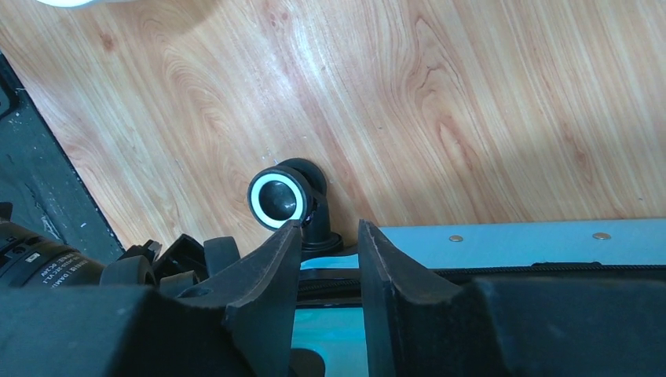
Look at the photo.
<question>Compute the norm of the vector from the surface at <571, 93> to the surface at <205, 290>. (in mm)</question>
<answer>Approximately 292 millimeters.</answer>
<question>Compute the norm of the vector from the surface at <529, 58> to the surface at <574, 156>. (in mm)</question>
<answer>Approximately 85 millimeters.</answer>
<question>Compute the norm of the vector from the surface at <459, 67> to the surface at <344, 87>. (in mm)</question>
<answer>Approximately 93 millimeters.</answer>
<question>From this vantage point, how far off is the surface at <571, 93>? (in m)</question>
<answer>It's roughly 0.253 meters from the lens.</answer>
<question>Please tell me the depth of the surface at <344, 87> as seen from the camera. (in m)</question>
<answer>Close to 0.285 meters.</answer>
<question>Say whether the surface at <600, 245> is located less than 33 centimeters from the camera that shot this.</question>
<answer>yes</answer>
